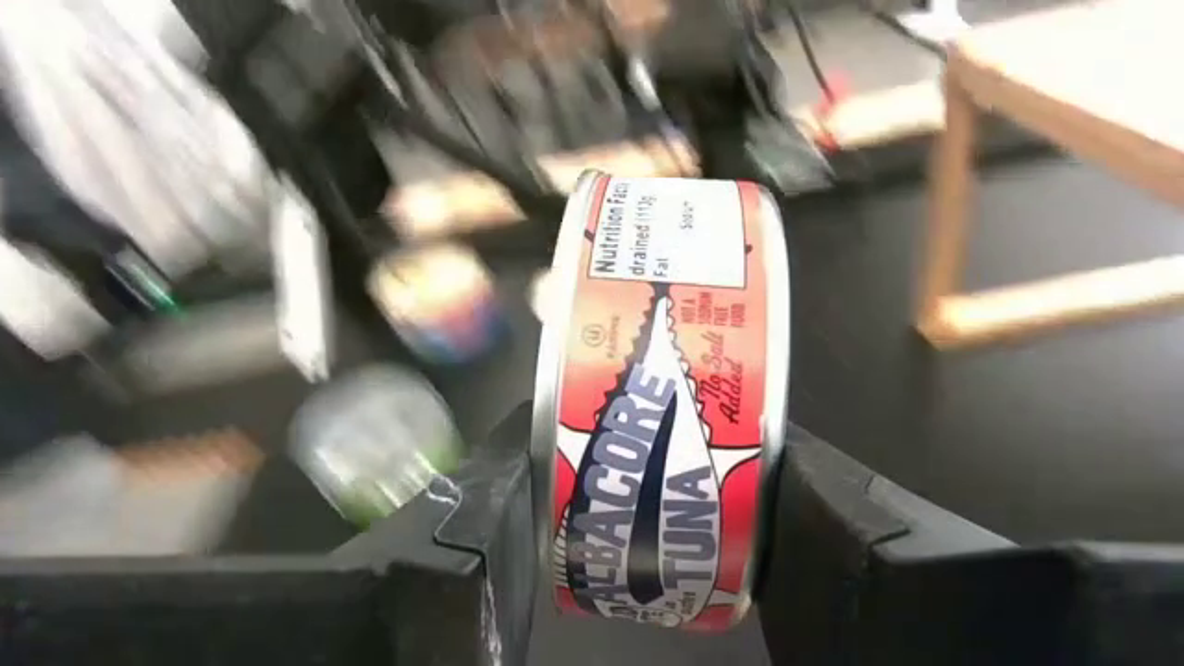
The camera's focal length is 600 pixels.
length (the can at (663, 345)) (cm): 7.1
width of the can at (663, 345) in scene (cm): 3.5
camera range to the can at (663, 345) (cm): 8.5
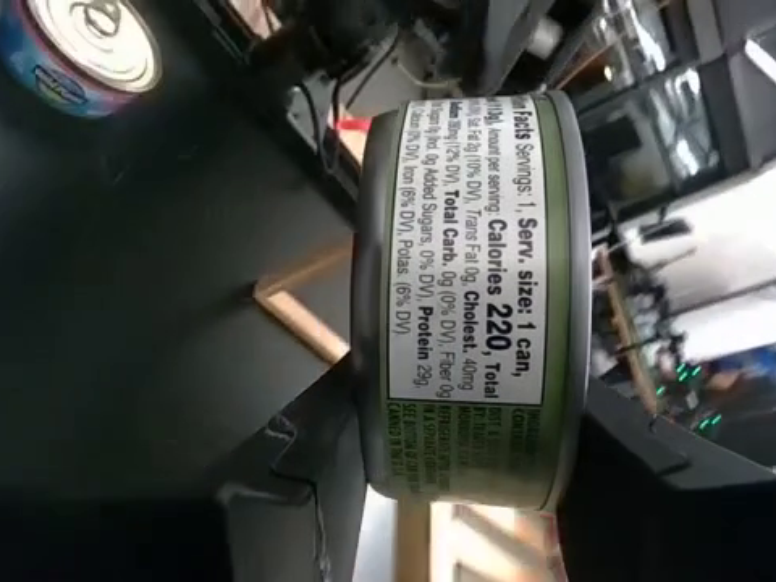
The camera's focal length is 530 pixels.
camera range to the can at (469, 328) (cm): 7.3
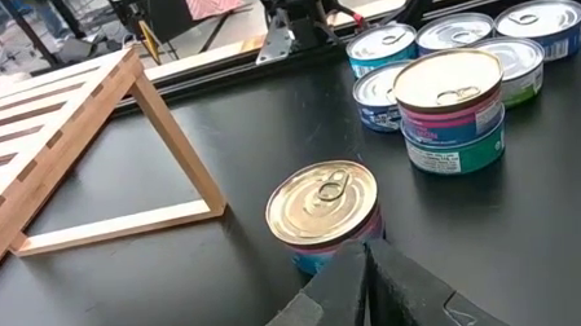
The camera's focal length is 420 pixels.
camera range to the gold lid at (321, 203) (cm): 31.2
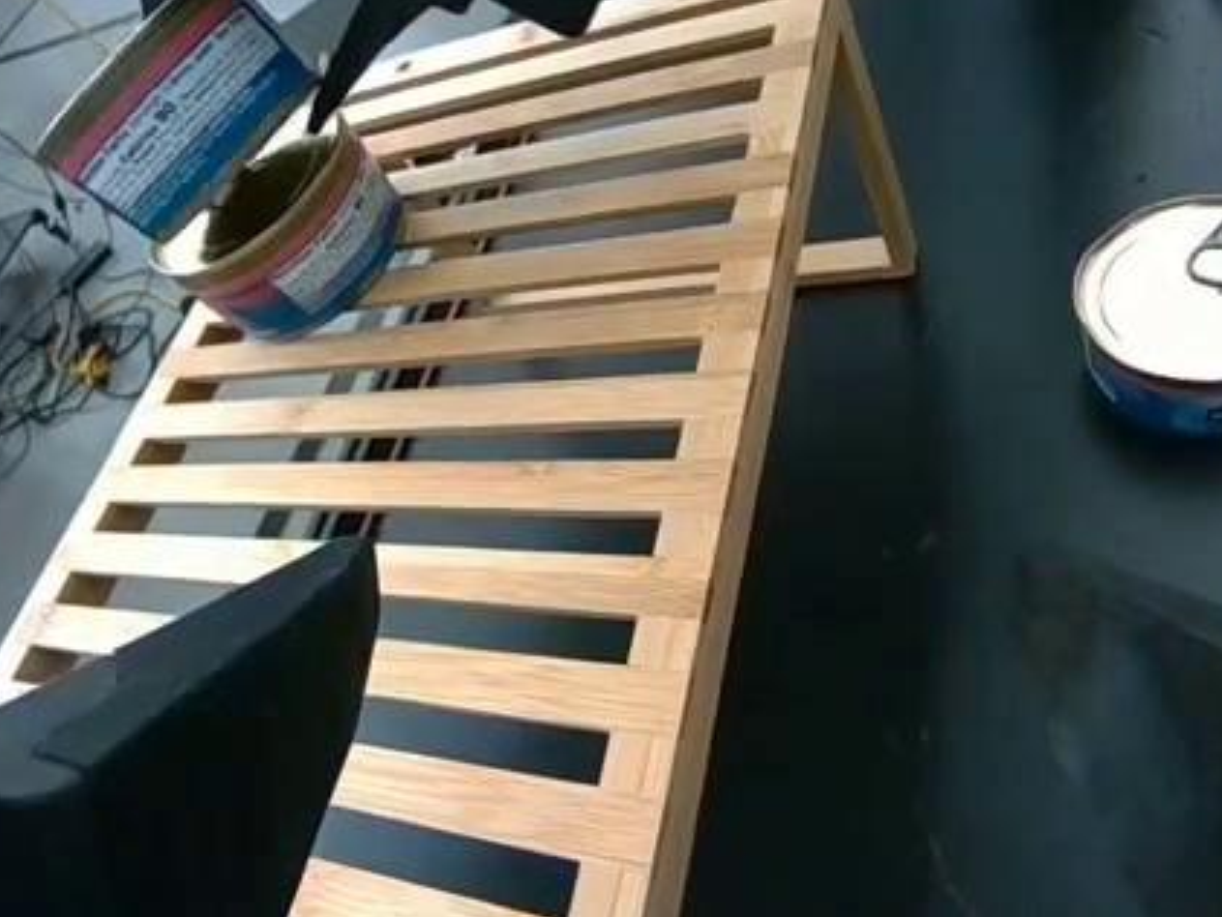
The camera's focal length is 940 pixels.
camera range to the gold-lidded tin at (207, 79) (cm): 28.5
